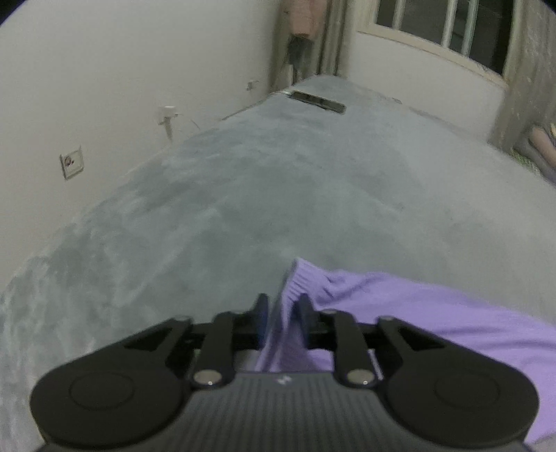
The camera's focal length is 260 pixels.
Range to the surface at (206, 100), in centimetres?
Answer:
128.3 cm
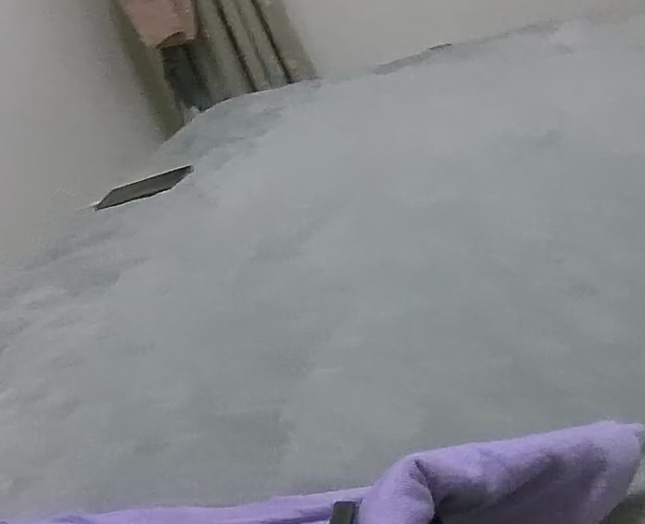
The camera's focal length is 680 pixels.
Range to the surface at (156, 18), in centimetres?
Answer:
215.3 cm
